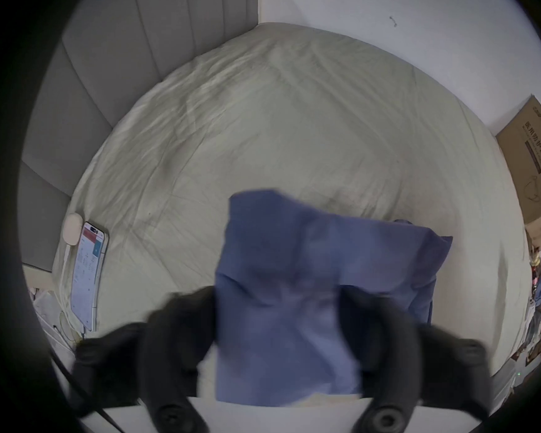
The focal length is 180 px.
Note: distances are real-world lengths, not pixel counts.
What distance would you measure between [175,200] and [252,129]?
14.5 centimetres

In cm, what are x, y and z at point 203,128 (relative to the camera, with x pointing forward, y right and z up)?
(23.6, -10.5, 13.2)

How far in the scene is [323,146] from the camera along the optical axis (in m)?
0.226

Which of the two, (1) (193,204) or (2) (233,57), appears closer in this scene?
(1) (193,204)

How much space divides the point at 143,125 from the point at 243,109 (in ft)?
0.637

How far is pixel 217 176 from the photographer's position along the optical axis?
211 millimetres

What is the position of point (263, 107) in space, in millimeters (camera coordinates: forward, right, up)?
(249, -13, 175)

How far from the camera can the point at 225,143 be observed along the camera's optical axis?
0.226 meters

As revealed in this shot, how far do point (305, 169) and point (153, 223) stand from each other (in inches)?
8.08

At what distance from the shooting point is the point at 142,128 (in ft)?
0.786

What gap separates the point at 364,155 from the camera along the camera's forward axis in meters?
0.223

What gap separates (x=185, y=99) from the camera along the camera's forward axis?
10.29 inches

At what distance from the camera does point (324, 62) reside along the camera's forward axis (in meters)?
0.317

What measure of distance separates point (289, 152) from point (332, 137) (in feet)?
0.242

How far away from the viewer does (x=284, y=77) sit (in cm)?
28.2

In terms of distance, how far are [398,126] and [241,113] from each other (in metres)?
0.295

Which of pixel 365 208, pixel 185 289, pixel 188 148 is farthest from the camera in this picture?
pixel 188 148

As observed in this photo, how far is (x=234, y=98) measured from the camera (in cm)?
25.8

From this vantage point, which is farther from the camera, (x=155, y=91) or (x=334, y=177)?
(x=155, y=91)

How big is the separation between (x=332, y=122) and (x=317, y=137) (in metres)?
0.047

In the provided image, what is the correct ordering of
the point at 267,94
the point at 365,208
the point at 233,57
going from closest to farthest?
the point at 365,208 → the point at 267,94 → the point at 233,57

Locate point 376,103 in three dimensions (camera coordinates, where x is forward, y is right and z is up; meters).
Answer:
(0.268, 0.216, 0.231)

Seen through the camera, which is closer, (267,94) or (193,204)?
(193,204)
